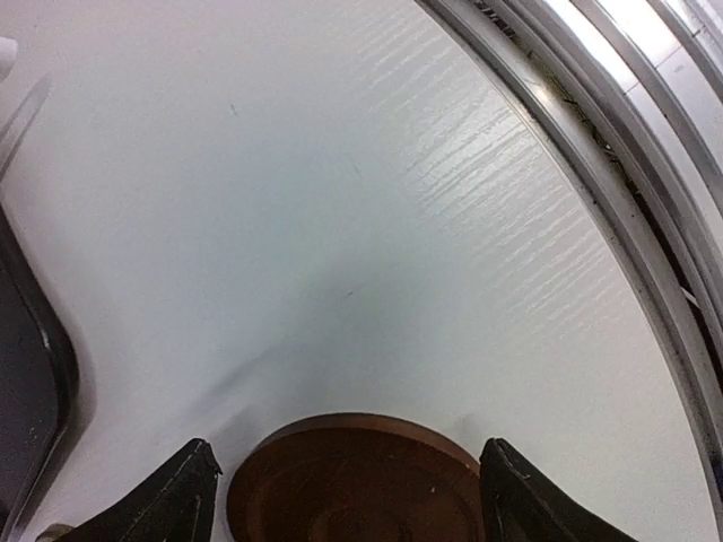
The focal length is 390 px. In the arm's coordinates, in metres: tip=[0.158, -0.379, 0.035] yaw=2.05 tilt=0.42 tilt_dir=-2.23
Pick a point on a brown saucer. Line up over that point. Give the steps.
Brown saucer: pixel (334, 477)
Where the gripper would land: (367, 413)
Offset right in the picture ≈ -0.012 m
Offset up in the picture ≈ -0.027 m
Picture right, in the arm's axes = (cos(yaw), sin(yaw)) = (cos(2.05), sin(2.05)) = (-0.461, 0.887)
Picture up, in the arm's axes = (-sin(yaw), cos(yaw)) = (-0.887, -0.461)
Move = offset right * picture right + offset up * picture up = -0.012 * (-0.461, 0.887) + (-0.027) * (-0.887, -0.461) = (0.029, 0.002) m
Target = tip + move = (0.158, -0.379) + (0.029, 0.002) = (0.187, -0.377) m
Length of the move = sqrt(0.029^2 + 0.002^2) = 0.029 m
Lined up before the move (within 0.02 m)? 0.029 >= 0.02, so no
